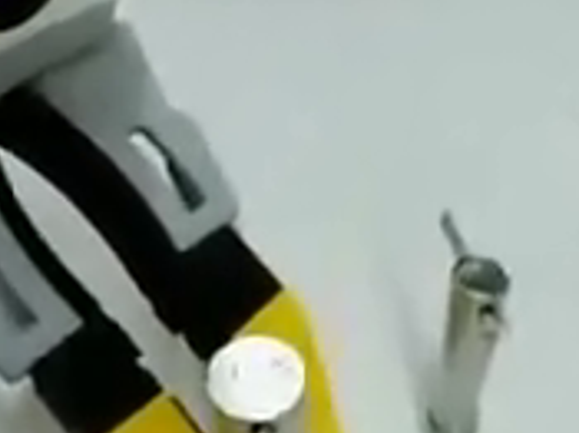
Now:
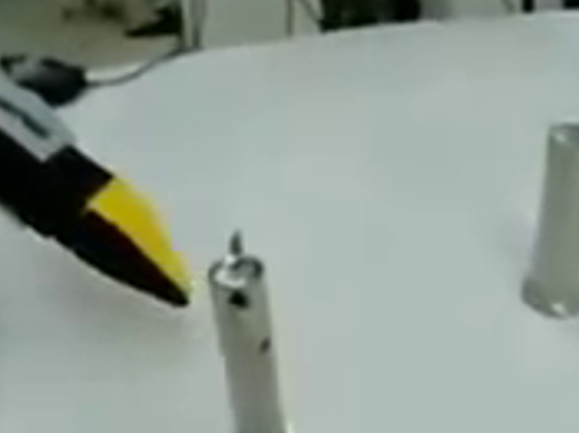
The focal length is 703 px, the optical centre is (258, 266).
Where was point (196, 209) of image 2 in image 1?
[286, 125]
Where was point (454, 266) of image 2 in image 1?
[575, 198]
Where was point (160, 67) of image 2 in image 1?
out of view
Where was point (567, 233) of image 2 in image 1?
out of view
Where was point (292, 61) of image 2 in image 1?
out of view
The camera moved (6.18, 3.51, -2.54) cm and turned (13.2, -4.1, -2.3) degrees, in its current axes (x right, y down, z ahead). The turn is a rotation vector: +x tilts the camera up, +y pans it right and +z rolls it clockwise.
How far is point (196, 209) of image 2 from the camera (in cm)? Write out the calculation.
Match in image 1: (286, 125)
Lens distortion: small
Corrected for the turn = (286, 125) rotated by (-13.2, 4.1, 2.3) degrees = (338, 291)
Disparity in x = 338 - 196 = 142 px
Pixels from centre = 338 - 258 = 80 px
Depth = (focal length * move right - pixels from centre * move ahead) / disparity = (703 * 6.18 - 80 * (-2.54)) / 142 = (4344.54 - (-203.2)) / 142 = 4547.74 / 142 = 32.0 cm
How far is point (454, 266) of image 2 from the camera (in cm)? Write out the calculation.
Match in image 1: (575, 198)
Lens distortion: too large to triangulate
Depth: about 26.1 cm
